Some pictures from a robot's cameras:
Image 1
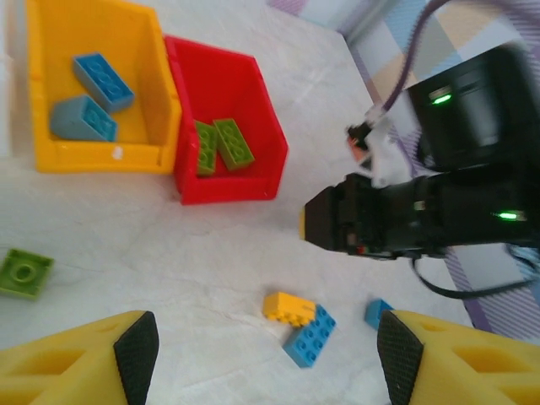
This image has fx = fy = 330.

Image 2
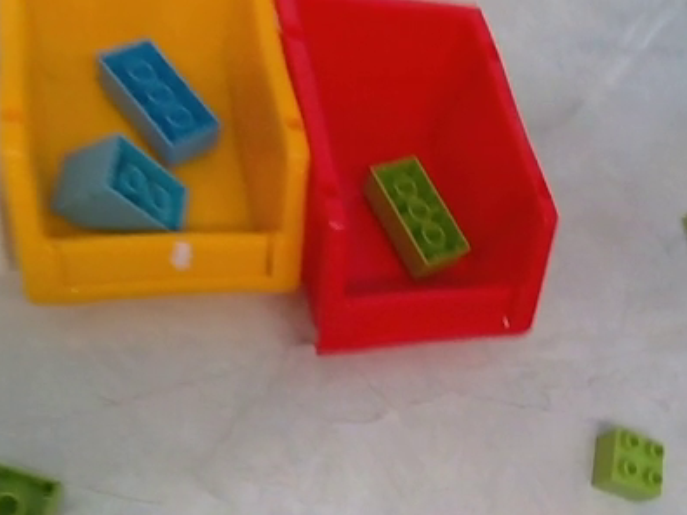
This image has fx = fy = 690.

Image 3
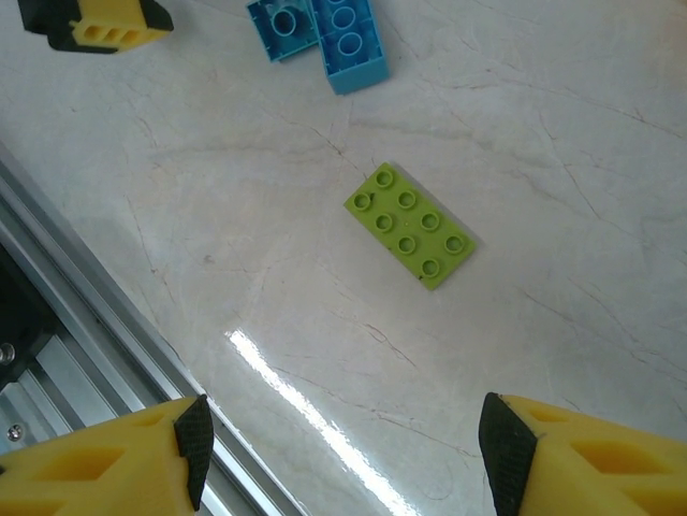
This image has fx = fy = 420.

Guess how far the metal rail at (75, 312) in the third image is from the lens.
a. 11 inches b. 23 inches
a.
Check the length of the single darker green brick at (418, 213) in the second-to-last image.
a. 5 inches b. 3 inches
b.
